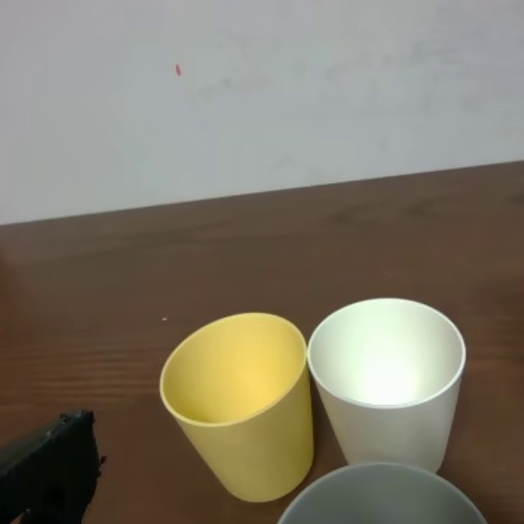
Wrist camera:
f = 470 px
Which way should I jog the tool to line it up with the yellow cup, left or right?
I'd say left.
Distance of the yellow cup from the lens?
I'd estimate 276 millimeters.
